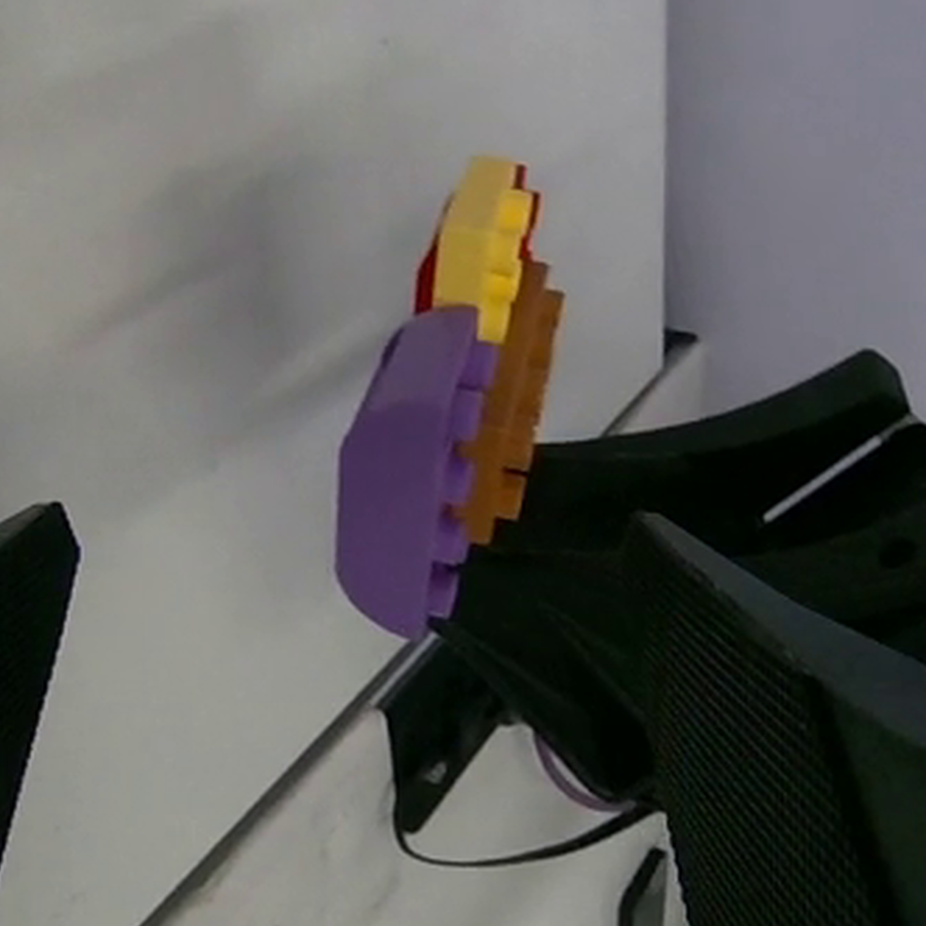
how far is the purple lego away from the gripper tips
4.7 cm
